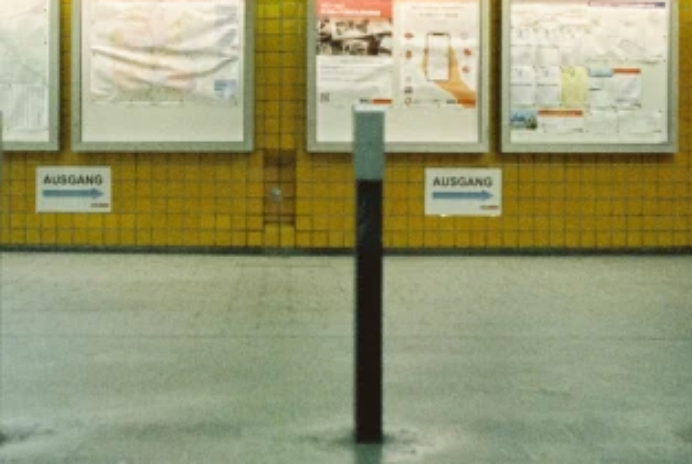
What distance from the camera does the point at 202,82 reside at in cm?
1081

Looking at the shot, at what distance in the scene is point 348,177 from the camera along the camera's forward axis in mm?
11082

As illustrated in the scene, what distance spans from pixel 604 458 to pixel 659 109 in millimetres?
7837

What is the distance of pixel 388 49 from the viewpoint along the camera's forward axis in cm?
1084

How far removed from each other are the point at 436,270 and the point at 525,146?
1.88 m

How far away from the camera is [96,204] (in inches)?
432

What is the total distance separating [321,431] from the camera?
4.28 meters

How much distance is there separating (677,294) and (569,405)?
385 centimetres

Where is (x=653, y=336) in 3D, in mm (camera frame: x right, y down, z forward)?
(1707, 576, 6561)

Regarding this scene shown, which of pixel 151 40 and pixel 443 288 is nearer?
pixel 443 288

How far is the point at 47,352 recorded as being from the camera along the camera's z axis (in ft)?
19.2

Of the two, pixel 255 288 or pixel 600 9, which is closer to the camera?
pixel 255 288

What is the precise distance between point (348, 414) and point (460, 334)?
212 cm

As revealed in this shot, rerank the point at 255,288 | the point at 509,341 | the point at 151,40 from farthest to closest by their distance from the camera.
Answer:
the point at 151,40 > the point at 255,288 > the point at 509,341

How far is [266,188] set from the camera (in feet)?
36.1

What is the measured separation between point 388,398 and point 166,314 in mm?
2609

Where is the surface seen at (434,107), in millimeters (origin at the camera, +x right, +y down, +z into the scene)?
(841, -1206, 10979)

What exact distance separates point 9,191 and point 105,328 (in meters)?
4.84

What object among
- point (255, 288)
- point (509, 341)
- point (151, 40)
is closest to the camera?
point (509, 341)

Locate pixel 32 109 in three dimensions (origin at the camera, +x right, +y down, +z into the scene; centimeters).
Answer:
(-303, -118, 1081)

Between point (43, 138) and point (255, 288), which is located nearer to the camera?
point (255, 288)

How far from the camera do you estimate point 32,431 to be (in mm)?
4224

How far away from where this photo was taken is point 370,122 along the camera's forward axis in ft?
13.4
